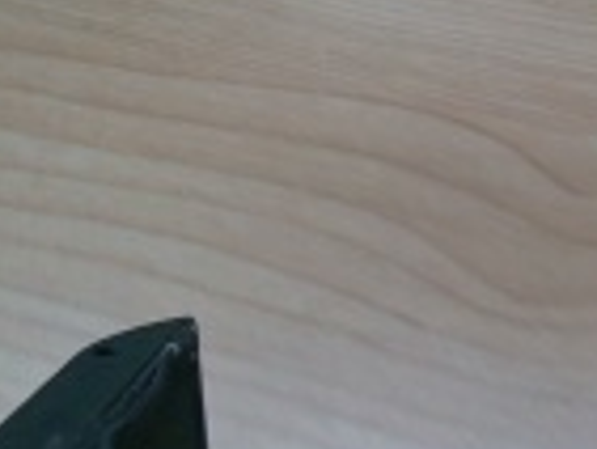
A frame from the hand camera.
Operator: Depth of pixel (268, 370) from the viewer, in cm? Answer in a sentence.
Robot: Pixel (268, 370) appears at a camera distance of 15.7 cm.
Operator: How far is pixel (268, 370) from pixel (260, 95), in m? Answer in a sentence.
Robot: Measured in 3D, the distance from pixel (268, 370) to pixel (260, 95) is 0.065 m.
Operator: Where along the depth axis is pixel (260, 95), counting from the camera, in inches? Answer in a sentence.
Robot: In camera coordinates, pixel (260, 95) has a depth of 7.8 in.
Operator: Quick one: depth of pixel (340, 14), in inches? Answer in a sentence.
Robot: Measured from the camera, pixel (340, 14) is 8.1 in away.
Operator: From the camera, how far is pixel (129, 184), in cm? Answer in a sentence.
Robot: Looking through the camera, pixel (129, 184) is about 19.1 cm away.
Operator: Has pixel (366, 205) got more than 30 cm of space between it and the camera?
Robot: no
